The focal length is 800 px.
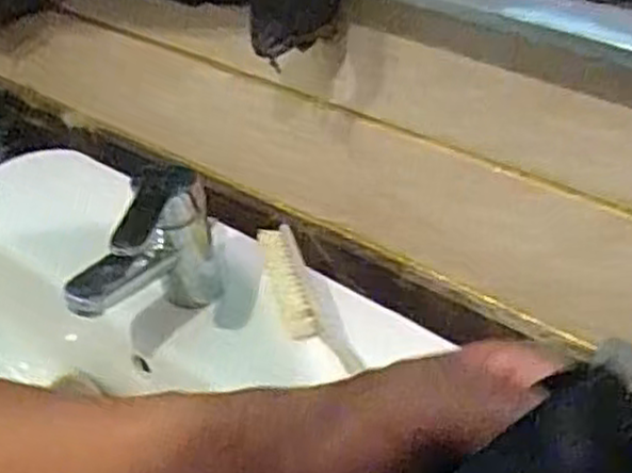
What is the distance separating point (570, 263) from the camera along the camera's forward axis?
57.0 centimetres

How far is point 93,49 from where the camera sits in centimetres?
77.3

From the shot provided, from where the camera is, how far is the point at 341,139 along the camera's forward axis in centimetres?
64.8

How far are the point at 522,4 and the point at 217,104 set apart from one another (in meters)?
0.328

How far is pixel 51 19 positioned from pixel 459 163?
0.438 meters

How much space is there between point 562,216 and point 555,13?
0.472 feet

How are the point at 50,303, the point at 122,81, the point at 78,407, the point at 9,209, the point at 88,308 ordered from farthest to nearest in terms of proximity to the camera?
1. the point at 122,81
2. the point at 9,209
3. the point at 50,303
4. the point at 88,308
5. the point at 78,407

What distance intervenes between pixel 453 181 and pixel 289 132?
16.0 centimetres

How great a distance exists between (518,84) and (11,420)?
0.365m

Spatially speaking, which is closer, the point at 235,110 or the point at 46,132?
the point at 235,110

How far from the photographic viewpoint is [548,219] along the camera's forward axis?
1.834 ft

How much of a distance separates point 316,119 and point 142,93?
0.701 ft

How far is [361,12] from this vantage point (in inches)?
21.93

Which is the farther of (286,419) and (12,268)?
(12,268)

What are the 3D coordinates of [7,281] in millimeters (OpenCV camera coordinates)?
(-250, 37, 645)

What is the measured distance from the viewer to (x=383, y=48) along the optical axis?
569 mm

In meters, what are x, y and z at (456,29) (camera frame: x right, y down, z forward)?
(0.090, -0.132, 0.517)

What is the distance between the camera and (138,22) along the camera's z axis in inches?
27.74

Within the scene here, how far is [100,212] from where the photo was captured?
691mm

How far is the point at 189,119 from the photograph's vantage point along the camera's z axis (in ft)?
2.493

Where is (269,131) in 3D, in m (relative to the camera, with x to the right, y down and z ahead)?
(-0.041, -0.092, 0.703)

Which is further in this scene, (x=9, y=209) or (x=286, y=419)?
(x=9, y=209)

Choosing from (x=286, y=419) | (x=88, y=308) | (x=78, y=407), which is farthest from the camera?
(x=88, y=308)
